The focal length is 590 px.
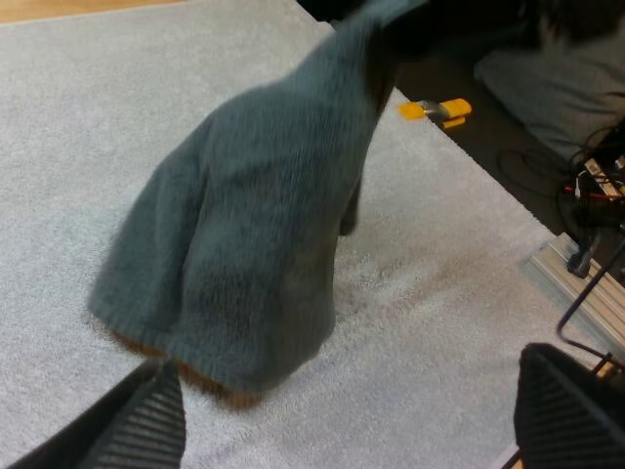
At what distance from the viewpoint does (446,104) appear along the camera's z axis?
0.836m

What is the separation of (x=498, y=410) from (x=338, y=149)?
11.81 inches

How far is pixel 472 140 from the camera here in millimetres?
1222

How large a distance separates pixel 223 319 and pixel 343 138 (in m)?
0.153

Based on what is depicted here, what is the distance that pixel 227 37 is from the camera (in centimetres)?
75.8

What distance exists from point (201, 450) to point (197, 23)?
547mm

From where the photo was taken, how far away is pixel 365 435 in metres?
0.463

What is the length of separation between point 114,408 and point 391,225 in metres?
0.553

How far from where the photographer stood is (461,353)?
546 millimetres

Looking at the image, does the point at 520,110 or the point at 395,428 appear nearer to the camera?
the point at 395,428

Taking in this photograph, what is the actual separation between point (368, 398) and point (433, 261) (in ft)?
0.596

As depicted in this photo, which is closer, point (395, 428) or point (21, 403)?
point (21, 403)

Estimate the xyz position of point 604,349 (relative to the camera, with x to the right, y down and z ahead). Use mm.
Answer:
(282, 106, 607)

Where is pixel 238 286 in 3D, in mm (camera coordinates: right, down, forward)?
(-57, 28, 392)

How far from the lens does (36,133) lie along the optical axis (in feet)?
1.821

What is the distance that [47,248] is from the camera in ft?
1.577

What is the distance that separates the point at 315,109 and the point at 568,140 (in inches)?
41.89

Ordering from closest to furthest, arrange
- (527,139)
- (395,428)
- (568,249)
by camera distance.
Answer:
(395,428) < (568,249) < (527,139)

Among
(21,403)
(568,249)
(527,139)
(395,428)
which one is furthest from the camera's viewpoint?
(527,139)

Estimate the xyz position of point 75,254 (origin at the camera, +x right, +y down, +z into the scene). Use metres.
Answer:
(-0.203, 0.008, 0.486)

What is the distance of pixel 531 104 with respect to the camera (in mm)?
1285

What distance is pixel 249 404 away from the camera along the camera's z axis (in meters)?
0.447

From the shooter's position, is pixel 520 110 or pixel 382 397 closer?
pixel 382 397
